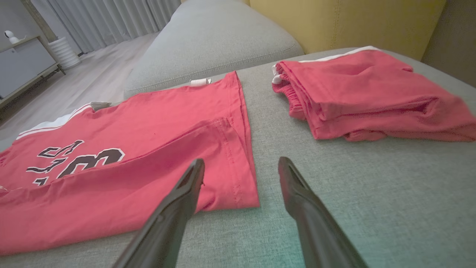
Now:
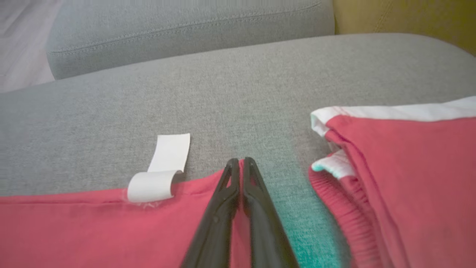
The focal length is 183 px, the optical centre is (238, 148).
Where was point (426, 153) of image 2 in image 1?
[316, 64]
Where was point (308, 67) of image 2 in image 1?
hidden
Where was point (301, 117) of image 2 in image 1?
[272, 79]
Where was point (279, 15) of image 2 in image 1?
[266, 56]
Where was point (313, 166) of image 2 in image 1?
[273, 82]
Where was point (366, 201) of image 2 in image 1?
[288, 77]
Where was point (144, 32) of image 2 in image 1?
[187, 74]
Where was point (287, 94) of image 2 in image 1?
[266, 74]
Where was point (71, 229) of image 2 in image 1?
[167, 120]
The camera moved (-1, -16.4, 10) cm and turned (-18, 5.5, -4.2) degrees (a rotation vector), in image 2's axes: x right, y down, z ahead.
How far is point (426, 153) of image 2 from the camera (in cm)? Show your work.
In image 1: (316, 64)
Lens distortion: too large to triangulate
Depth: about 8.8 cm
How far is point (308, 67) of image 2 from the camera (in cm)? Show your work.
In image 1: hidden, so can't triangulate
Depth: about 17.6 cm
